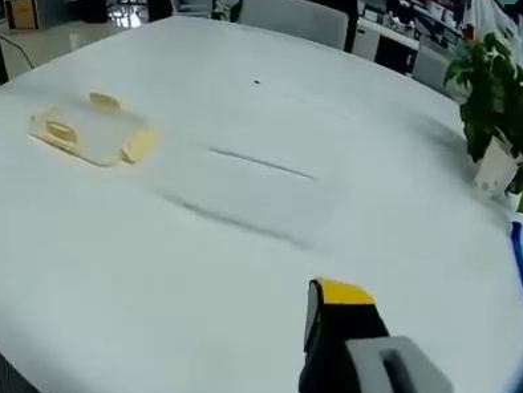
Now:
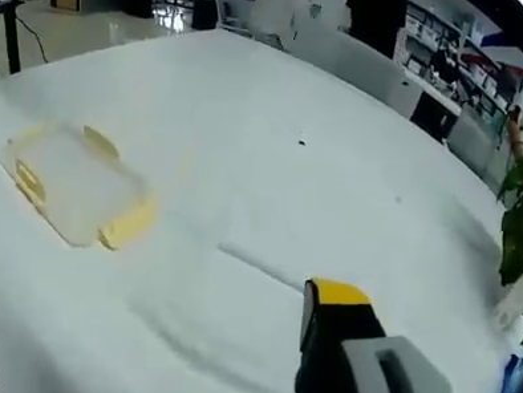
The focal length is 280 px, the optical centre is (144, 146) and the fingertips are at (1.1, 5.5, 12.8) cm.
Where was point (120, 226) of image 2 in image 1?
[135, 145]
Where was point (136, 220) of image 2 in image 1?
[146, 140]
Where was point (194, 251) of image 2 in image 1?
[192, 153]
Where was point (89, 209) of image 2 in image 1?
[109, 141]
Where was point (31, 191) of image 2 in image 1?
[62, 141]
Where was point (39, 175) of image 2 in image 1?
[69, 125]
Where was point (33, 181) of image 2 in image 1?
[65, 130]
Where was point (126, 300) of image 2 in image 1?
[151, 191]
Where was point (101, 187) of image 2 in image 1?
[113, 128]
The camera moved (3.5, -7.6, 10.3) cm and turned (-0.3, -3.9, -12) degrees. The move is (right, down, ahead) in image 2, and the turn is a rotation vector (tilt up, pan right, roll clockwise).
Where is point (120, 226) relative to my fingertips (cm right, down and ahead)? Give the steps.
Same point in image 1: (135, 145)
Lens distortion: small
Corrected for the turn = (135, 145) rotated by (0.3, 3.9, 12) degrees = (154, 144)
Shift in y = 144 - 226 = -82 px
Pixels from centre = 144 - 146 = -2 px
Depth = (focal length · move down - pixels from centre · move ahead) / shift = (280 · (-7.6) - (-2) · 10.3) / (-82) = (-2128 - (-20.6)) / (-82) = -2107.4 / (-82) = 25.7 cm
Right of the camera ≈ -2.3 cm
Down from the camera ≈ 7.5 cm
Offset = (right, down, depth) - fingertips = (-2.3, 7.5, 25.7) - (1.1, 5.5, 12.8) = (-3.4, 2.0, 12.9) cm
Between the fingers? no
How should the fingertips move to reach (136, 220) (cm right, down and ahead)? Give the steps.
Same point in image 1: (146, 140)
Lens distortion: small
Corrected for the turn = (146, 140) rotated by (0.3, 3.9, 12) degrees = (166, 141)
Shift in y = 141 - 220 = -79 px
Pixels from centre = 141 - 146 = -5 px
Depth = (focal length · move down - pixels from centre · move ahead) / shift = (280 · (-7.6) - (-5) · 10.3) / (-79) = (-2128 - (-51.5)) / (-79) = -2076.5 / (-79) = 26.3 cm
Right of the camera ≈ -0.8 cm
Down from the camera ≈ 7.1 cm
Offset = (right, down, depth) - fingertips = (-0.8, 7.1, 26.3) - (1.1, 5.5, 12.8) = (-1.9, 1.6, 13.5) cm
Between the fingers? no
